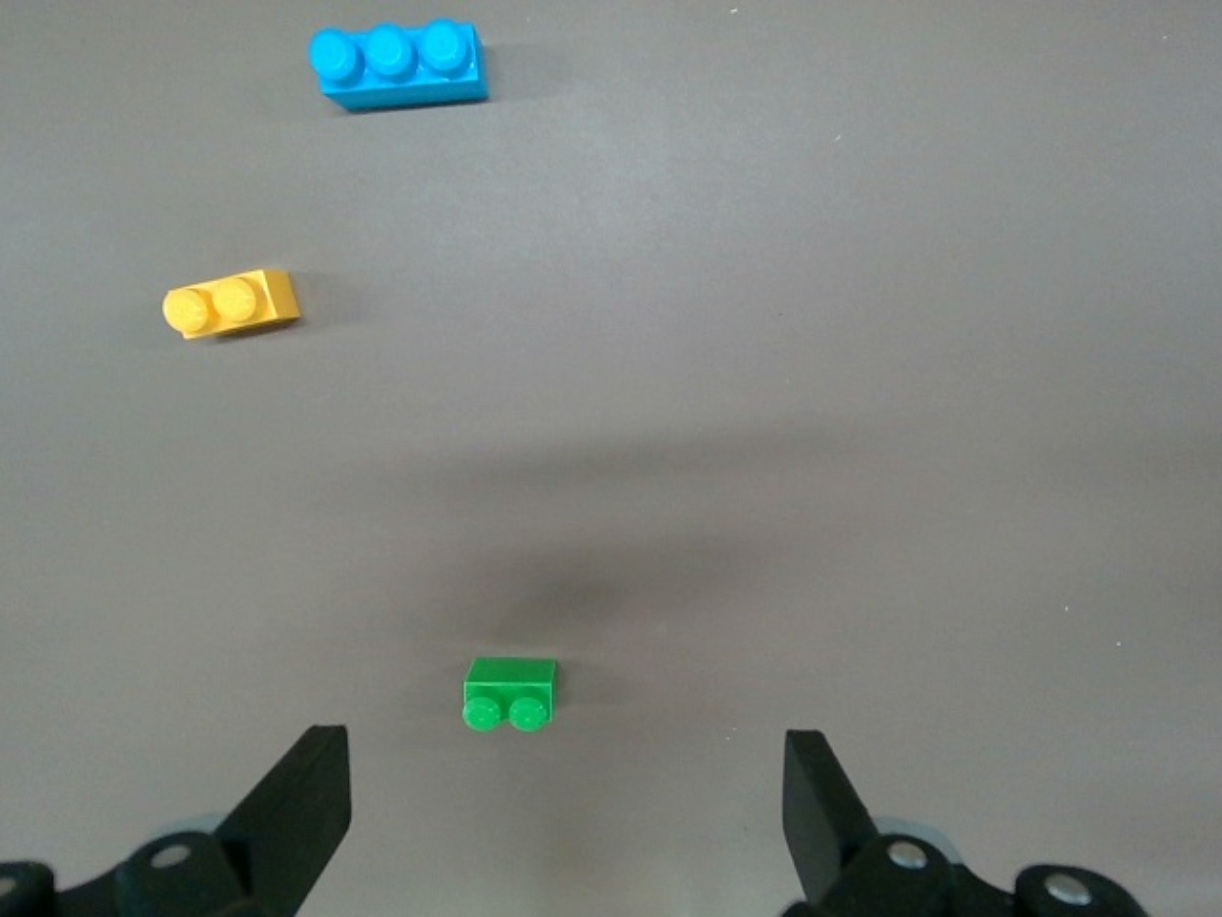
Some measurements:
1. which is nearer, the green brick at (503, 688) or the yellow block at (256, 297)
The yellow block, I think.
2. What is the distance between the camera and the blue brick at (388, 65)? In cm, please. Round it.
The blue brick at (388, 65) sits about 42 cm away.
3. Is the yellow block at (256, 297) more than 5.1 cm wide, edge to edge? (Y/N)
N
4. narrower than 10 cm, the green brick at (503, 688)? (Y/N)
Y
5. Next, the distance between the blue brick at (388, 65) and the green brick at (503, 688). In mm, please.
Somewhere around 409 mm.
